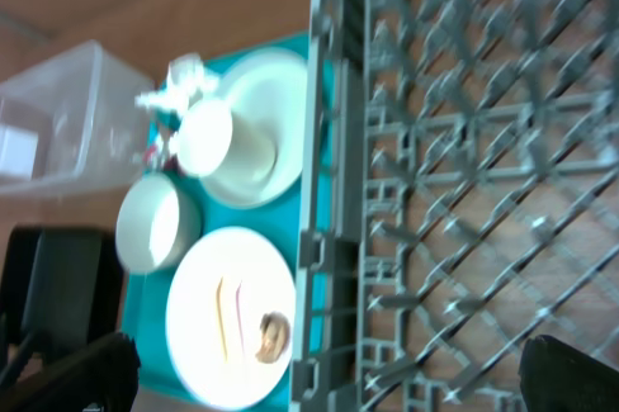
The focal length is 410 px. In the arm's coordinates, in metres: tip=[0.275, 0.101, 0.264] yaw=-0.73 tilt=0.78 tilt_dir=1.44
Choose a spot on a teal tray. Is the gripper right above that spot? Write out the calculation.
Teal tray: pixel (272, 219)
Spot straight below the gripper: (494, 308)
Offset right in the picture ≈ -0.227 m
Offset up in the picture ≈ 0.088 m
Picture right, in the arm's axes = (cos(yaw), sin(yaw)) = (cos(-0.73), sin(-0.73)) = (0.745, -0.667)
Picture up, in the arm's axes = (-sin(yaw), cos(yaw)) = (0.667, 0.745)
Move = offset right × picture right + offset up × picture up = -0.227 × (0.745, -0.667) + 0.088 × (0.667, 0.745) = (-0.110, 0.217) m
New position = tip + move = (0.275, 0.101) + (-0.110, 0.217) = (0.165, 0.318) m
Distance to move = √((-0.110)² + 0.217²) = 0.243 m
Lined up (within 0.02 m)? 0.243 ≥ 0.02, so no
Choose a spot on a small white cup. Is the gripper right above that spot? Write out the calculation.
Small white cup: pixel (226, 150)
Spot straight below the gripper: (494, 308)
Offset right in the picture ≈ -0.217 m
Offset up in the picture ≈ 0.141 m
Picture right, in the arm's axes = (cos(yaw), sin(yaw)) = (cos(-0.73), sin(-0.73)) = (0.745, -0.667)
Picture up, in the arm's axes = (-sin(yaw), cos(yaw)) = (0.667, 0.745)
Move = offset right × picture right + offset up × picture up = -0.217 × (0.745, -0.667) + 0.141 × (0.667, 0.745) = (-0.068, 0.250) m
New position = tip + move = (0.275, 0.101) + (-0.068, 0.250) = (0.207, 0.351) m
Distance to move = √((-0.068)² + 0.250²) = 0.259 m
Lined up (within 0.02 m)? 0.259 ≥ 0.02, so no
